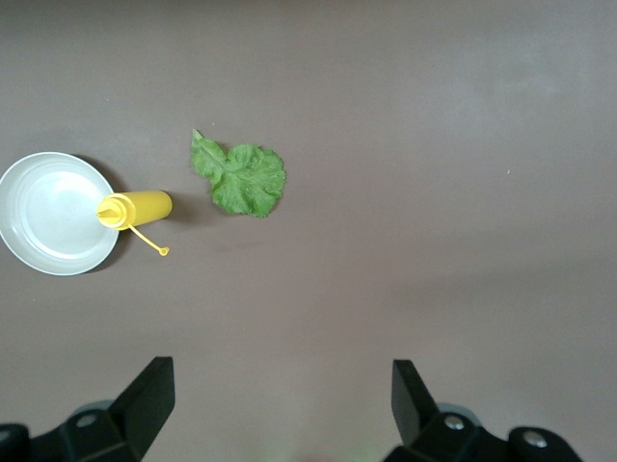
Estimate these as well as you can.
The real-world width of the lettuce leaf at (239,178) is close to 147 millimetres.
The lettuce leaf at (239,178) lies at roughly 594 millimetres from the camera.
